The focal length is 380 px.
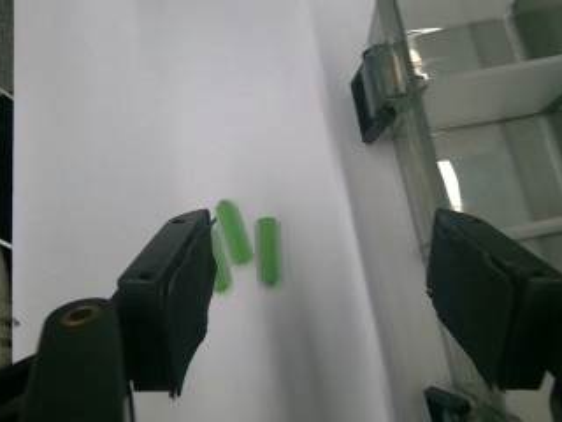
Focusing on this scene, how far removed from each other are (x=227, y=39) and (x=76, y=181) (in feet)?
0.29

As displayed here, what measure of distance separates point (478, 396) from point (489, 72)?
0.09 m

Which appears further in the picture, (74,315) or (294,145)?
(294,145)

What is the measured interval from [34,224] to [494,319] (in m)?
0.17

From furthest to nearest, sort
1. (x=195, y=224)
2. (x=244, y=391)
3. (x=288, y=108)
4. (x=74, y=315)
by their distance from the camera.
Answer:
(x=288, y=108) > (x=244, y=391) > (x=195, y=224) > (x=74, y=315)

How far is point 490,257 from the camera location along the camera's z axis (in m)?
0.07

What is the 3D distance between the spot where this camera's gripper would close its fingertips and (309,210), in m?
0.04

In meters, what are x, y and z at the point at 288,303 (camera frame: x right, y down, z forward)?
(0.003, 0.035, 0.144)

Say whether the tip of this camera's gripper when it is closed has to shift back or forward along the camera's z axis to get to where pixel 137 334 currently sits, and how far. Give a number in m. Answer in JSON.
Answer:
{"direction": "back", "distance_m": 0.046}

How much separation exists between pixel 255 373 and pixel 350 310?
4.2cm

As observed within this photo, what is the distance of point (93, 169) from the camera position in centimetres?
16.0

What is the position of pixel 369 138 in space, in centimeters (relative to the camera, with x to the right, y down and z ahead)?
(3.4, -2.8, 14.6)

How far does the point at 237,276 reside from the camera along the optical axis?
0.483 feet

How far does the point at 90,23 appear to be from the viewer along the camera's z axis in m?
0.17

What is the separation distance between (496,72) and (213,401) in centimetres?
14.5

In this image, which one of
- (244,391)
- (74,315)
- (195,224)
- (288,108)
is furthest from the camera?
(288,108)

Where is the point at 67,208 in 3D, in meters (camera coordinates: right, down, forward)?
(-0.087, -0.001, 0.157)

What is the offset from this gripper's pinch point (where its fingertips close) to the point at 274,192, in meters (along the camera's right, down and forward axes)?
(-0.013, -0.014, 0.042)

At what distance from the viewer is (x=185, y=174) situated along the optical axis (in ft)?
0.52

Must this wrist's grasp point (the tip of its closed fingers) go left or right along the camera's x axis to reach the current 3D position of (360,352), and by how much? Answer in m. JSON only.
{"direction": "right", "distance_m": 0.019}

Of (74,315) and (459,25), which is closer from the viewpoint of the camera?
(74,315)

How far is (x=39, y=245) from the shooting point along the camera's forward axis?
15.4 cm

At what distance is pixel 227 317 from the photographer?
14.4cm

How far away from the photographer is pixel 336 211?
0.495 feet

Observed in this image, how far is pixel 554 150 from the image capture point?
0.15 meters

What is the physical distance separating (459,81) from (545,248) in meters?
0.07

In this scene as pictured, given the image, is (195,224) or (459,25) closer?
(195,224)
